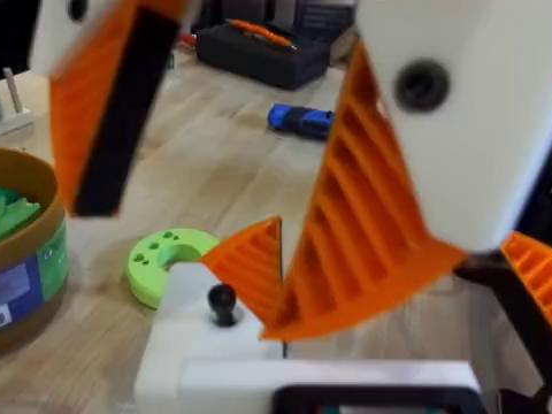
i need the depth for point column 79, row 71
17.0 cm
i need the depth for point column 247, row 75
81.4 cm
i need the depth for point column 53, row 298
31.3 cm
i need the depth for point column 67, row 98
17.3 cm
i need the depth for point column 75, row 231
40.9 cm
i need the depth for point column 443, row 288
41.1 cm
